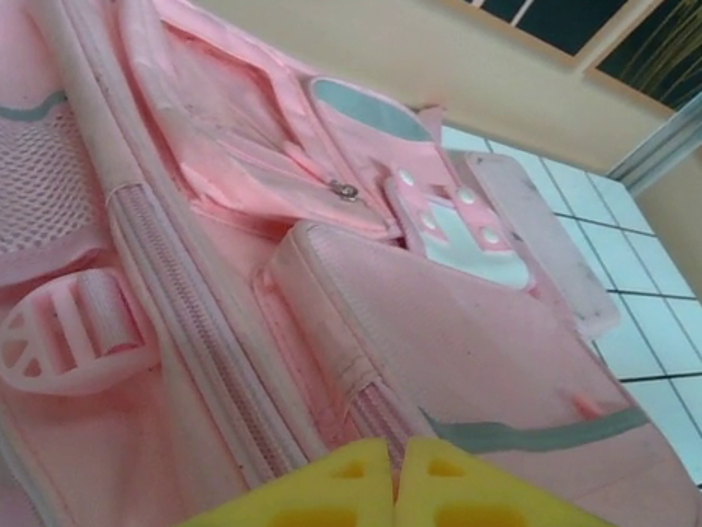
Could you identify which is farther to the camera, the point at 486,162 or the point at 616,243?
the point at 616,243

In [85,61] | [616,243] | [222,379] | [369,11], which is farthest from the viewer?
[616,243]

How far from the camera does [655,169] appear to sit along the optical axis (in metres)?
0.834

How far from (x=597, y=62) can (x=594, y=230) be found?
0.632ft

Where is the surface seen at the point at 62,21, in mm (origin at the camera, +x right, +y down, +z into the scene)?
(-102, -85, 214)

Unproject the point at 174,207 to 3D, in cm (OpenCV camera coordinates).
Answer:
(-4.9, -1.6, 16.9)

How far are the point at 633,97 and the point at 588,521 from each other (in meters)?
0.784

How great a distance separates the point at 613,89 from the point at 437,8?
0.984 ft

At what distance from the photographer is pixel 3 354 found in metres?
0.154

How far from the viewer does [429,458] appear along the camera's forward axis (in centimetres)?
8.4

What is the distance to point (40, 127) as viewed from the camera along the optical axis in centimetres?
19.2

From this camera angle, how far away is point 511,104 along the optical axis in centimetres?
67.7

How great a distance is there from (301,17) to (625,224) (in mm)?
494

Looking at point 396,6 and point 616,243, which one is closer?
point 396,6

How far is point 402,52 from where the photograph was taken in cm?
56.9

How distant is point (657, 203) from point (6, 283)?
0.870m

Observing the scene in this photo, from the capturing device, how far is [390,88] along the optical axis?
0.601 metres

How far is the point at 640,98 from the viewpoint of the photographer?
0.742m

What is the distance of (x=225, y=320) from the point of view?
0.150 metres

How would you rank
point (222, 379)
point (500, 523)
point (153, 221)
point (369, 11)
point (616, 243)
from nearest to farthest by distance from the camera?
point (500, 523) → point (222, 379) → point (153, 221) → point (369, 11) → point (616, 243)

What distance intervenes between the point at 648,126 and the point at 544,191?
255mm

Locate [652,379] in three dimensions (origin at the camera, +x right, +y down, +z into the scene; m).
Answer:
(0.289, 0.111, 0.554)

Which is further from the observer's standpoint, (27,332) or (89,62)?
(89,62)
